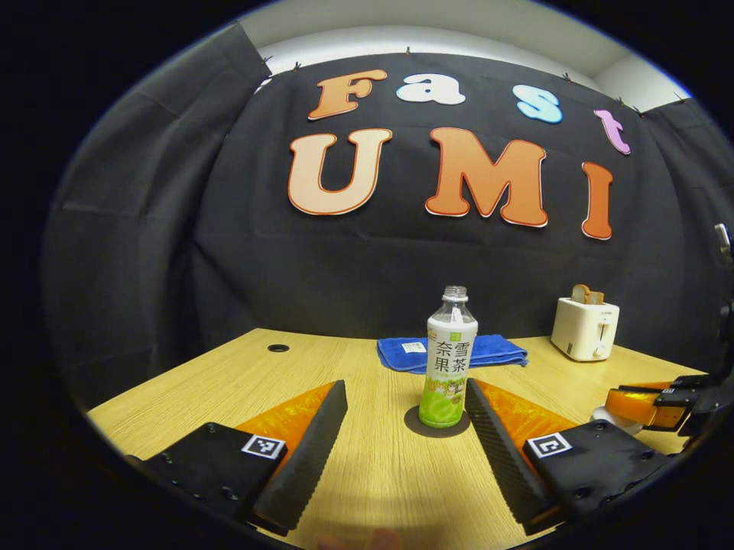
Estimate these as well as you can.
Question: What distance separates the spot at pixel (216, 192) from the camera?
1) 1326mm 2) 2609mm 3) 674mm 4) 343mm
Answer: 3) 674mm

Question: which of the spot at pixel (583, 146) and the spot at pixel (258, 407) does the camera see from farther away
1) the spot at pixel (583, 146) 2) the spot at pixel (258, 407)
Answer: 1) the spot at pixel (583, 146)

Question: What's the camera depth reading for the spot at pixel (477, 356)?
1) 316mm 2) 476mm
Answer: 2) 476mm

